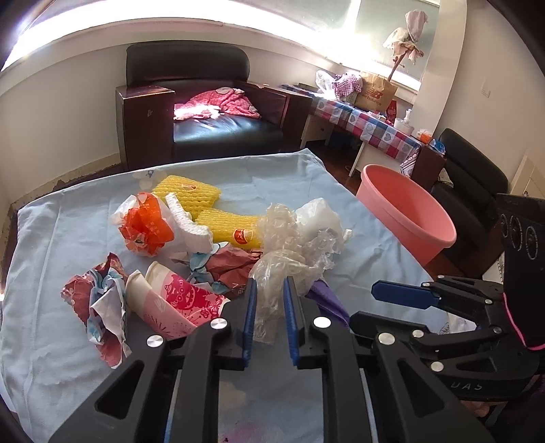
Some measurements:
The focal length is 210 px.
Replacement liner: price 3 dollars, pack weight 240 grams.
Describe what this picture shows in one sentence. A black robotic gripper reaches over a table covered with a light blue cloth, on which crumpled plastic, foam and fabric-like items are piled, with dark armchairs in the background.
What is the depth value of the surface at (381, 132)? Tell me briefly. Roughly 118.4 centimetres from the viewpoint.
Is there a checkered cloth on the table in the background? Yes, the background table has a checkered cloth on it.
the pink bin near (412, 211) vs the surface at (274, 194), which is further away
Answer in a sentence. The pink bin near (412, 211) is the more distant one.
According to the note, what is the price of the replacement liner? The replacement liner costs 3 dollars.
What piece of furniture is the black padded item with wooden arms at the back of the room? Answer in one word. Armchair
